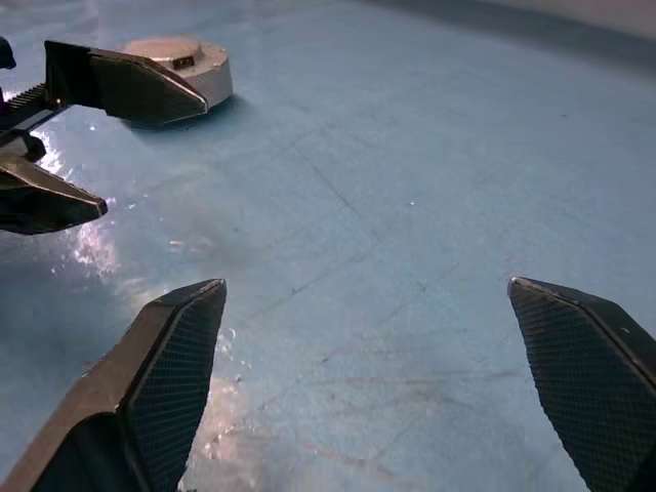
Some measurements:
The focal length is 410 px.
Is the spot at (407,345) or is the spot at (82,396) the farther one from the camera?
spot at (407,345)
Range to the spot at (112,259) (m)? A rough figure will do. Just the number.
0.21
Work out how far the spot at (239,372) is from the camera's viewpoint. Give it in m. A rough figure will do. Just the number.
0.16
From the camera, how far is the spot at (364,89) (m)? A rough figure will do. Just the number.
0.37
